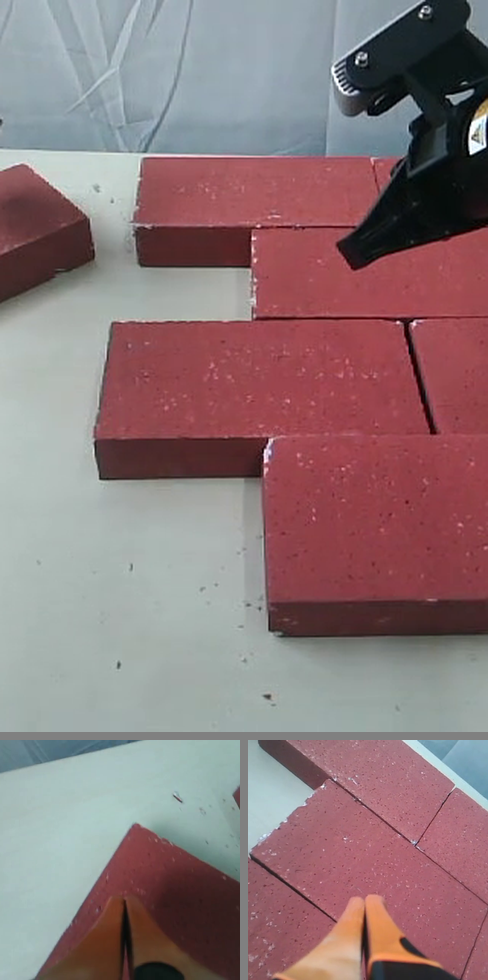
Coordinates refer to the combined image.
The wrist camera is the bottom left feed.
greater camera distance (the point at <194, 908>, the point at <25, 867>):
the point at <25, 867>
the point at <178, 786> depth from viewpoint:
258 millimetres
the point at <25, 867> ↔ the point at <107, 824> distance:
87 millimetres
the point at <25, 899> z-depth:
222 millimetres
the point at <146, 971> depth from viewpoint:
62 millimetres
